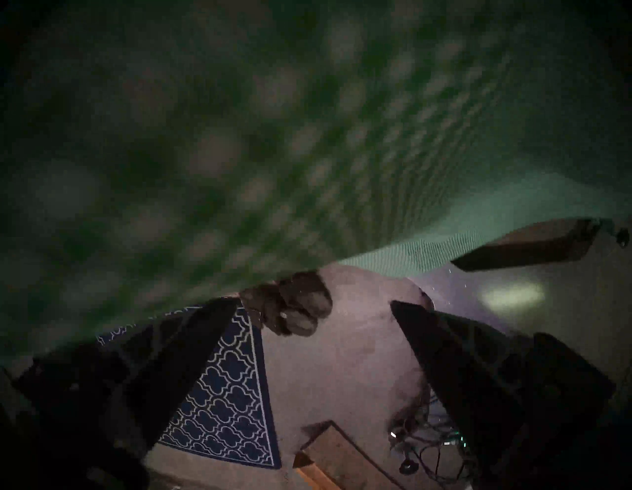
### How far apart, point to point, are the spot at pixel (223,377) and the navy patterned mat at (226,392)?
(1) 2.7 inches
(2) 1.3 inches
1

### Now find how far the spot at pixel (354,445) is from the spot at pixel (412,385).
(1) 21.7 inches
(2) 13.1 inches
2

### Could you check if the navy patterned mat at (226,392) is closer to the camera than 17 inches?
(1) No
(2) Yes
1

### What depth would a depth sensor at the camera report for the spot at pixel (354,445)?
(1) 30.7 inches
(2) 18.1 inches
1

